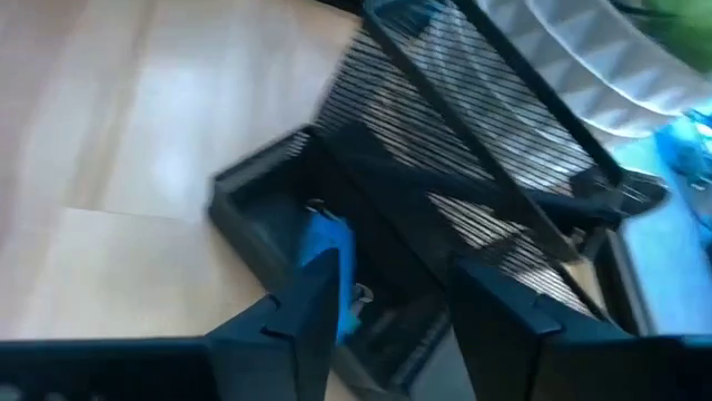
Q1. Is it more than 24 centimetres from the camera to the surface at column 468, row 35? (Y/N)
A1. N

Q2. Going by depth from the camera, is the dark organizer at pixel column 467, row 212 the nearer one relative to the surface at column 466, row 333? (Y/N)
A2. N

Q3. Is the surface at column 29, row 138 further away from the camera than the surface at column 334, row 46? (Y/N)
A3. N

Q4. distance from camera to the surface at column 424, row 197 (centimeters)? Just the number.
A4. 14.7

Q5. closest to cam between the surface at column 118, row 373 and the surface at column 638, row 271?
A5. surface at column 118, row 373

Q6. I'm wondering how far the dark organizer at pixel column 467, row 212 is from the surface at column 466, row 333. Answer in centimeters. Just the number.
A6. 5.6

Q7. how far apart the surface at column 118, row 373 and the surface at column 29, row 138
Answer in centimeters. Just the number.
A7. 16.3

